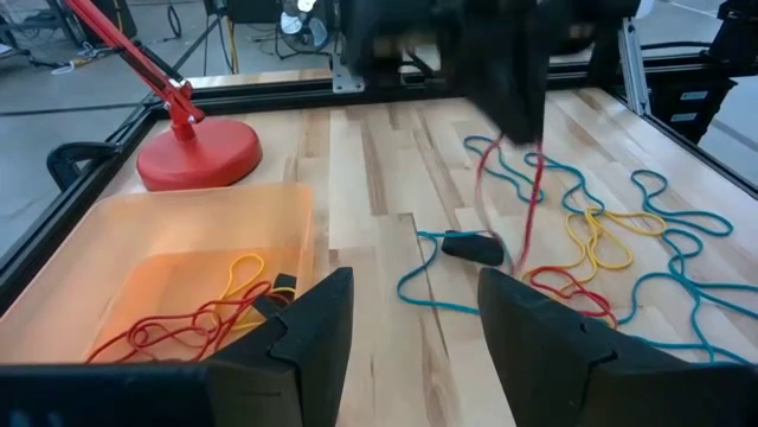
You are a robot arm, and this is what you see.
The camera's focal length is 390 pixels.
To reach the orange bin at <137, 266>, the hand has to go left.
Looking down the gripper's axis, the fingertips are behind the orange bin at <137, 266> by twenty-two centimetres.
